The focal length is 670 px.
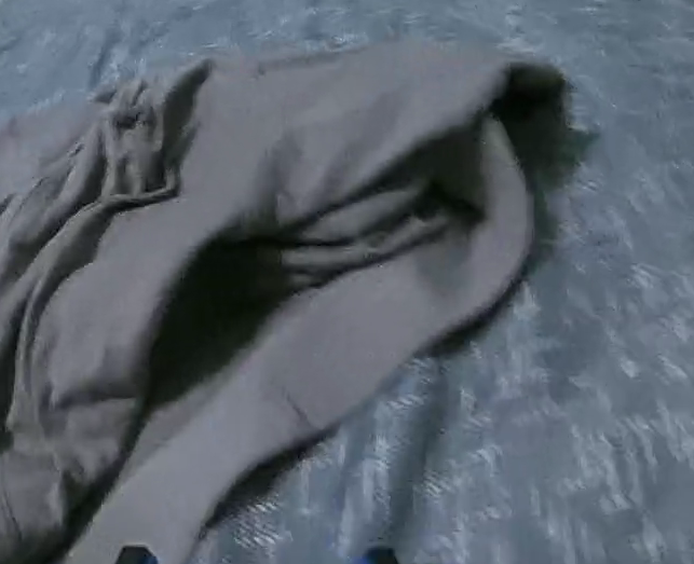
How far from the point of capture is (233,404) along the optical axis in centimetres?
16.6

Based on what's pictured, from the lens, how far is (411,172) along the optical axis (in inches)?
6.37

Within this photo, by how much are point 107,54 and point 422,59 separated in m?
0.203

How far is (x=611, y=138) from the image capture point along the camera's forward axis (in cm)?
18.4

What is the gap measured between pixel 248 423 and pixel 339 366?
0.027 metres

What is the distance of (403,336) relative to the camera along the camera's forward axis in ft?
0.535

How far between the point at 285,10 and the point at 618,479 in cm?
24.2

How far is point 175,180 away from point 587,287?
0.411 feet

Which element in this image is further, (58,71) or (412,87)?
(58,71)

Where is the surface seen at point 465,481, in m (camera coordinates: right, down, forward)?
(0.026, 0.042, 0.136)

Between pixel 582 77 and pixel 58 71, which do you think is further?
pixel 58 71

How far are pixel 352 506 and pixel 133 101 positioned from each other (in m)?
0.147

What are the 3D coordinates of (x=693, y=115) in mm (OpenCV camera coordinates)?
(107, -55, 180)

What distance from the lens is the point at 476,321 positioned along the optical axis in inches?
6.29

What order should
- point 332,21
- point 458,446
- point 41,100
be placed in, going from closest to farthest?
point 458,446, point 332,21, point 41,100

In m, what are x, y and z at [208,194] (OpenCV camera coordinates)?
(-0.037, -0.025, 0.179)

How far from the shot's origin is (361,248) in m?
0.169

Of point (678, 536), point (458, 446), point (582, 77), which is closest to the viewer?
point (678, 536)

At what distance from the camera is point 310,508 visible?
0.468ft

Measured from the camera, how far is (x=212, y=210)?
6.70 inches

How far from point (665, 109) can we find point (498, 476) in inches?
5.02

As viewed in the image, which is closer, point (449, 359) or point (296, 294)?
point (449, 359)

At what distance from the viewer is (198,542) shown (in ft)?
0.476
